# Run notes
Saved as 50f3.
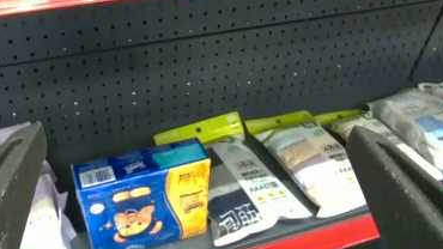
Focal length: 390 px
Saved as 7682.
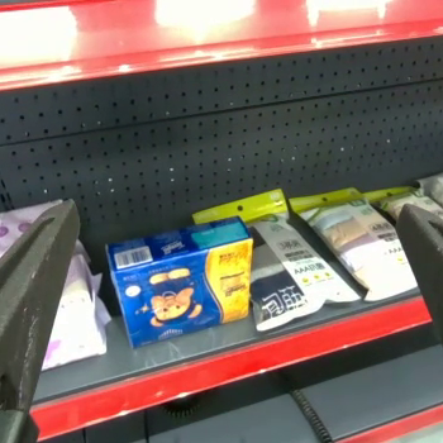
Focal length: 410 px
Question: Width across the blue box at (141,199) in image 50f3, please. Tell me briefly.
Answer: To fit around the blue box at (141,199) in image 50f3, the fingers should spread 0.154 meters.

